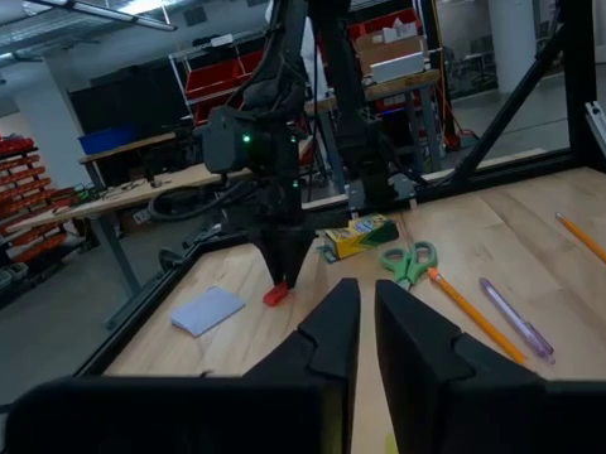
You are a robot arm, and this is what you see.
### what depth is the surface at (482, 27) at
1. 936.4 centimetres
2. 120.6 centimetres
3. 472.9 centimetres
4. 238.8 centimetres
3

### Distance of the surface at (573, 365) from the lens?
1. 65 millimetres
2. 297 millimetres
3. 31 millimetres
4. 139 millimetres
2

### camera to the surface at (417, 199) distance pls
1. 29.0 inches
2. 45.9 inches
1

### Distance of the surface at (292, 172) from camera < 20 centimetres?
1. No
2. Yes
1

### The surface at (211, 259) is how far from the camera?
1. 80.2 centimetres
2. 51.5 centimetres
1

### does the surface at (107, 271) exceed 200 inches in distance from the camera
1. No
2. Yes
1

